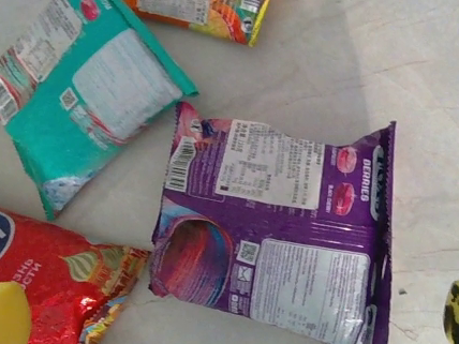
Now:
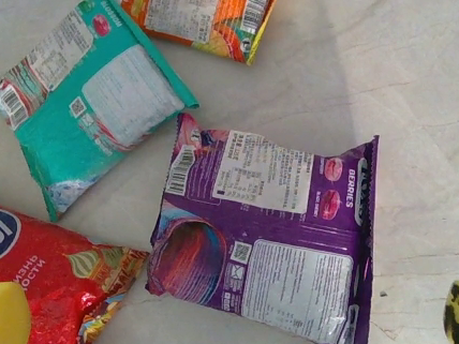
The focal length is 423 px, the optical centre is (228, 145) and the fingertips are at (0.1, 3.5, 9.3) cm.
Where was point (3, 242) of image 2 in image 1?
out of view
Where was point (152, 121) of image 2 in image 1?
[149, 112]
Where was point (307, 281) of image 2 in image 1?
[320, 282]
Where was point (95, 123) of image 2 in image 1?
[88, 116]
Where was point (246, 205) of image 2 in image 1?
[252, 201]
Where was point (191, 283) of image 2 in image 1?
[196, 285]
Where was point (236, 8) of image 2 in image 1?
out of view
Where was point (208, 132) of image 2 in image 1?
[209, 122]
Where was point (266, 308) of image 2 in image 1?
[276, 310]
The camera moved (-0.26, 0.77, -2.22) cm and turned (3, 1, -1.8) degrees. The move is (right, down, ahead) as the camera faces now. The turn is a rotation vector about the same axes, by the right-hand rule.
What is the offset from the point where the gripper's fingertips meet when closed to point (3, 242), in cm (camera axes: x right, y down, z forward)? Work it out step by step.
Match in image 1: out of view, so can't triangulate
Estimated depth ≈ 28.8 cm
Right of the camera ≈ -15.5 cm
Down from the camera ≈ 6.7 cm
From the fingertips = (right, down, depth) − fingertips = (-15.5, 6.7, 28.8) − (0.1, 3.5, 9.3) = (-15.6, 3.2, 19.5) cm
Between the fingers? no
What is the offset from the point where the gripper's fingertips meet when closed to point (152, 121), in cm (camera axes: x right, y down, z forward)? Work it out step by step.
Match in image 1: (149, 112)
Lens distortion: small, but the point shifts too little to triangulate reliably
Estimated depth ≈ 30.6 cm
Right of the camera = (x − centre x) × depth ÷ focal length = (152 − 228) × 30.6 ÷ 423 = -5.5 cm
Down from the camera = (y − centre y) × depth ÷ focal length = (121 − 145) × 30.6 ÷ 423 = -1.7 cm
From the fingertips = (right, down, depth) − fingertips = (-5.5, -1.7, 30.6) − (0.1, 3.5, 9.3) = (-5.6, -5.2, 21.3) cm
Between the fingers? no
